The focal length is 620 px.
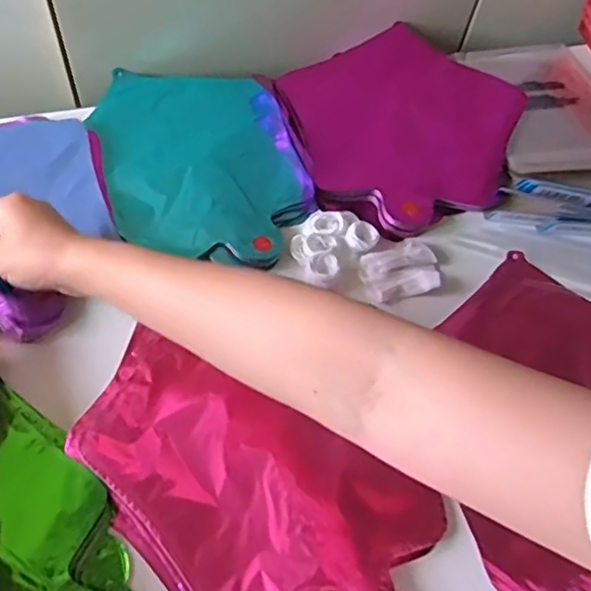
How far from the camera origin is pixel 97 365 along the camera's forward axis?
473 millimetres

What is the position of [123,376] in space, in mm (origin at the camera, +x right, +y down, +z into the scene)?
(-129, 59, 462)

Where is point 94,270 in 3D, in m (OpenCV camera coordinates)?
(-0.131, -0.017, 0.392)

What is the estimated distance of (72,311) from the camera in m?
0.485

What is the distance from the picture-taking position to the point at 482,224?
0.575m

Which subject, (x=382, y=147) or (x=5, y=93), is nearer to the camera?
(x=382, y=147)

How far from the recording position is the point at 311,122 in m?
0.605

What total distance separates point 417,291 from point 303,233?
0.106 meters

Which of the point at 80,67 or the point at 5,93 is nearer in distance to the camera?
the point at 80,67

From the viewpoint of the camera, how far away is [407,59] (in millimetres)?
666

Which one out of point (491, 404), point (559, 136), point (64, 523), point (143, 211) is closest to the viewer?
point (491, 404)

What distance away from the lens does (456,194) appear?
1.903ft

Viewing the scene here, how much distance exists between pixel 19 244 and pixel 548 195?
17.79 inches

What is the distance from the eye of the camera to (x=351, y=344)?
33.4cm

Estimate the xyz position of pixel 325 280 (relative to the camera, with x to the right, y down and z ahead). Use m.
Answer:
(0.023, -0.014, 0.510)

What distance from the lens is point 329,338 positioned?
33.8 cm

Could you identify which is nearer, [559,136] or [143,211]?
[143,211]

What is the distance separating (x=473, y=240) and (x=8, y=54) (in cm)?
55.2

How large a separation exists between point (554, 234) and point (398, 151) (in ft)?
0.507

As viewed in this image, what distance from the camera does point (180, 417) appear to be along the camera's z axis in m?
0.445

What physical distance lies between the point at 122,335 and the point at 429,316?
246 millimetres

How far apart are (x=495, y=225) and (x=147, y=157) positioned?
0.327 meters

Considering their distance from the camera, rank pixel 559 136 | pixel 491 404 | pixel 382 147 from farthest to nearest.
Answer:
pixel 559 136 > pixel 382 147 > pixel 491 404
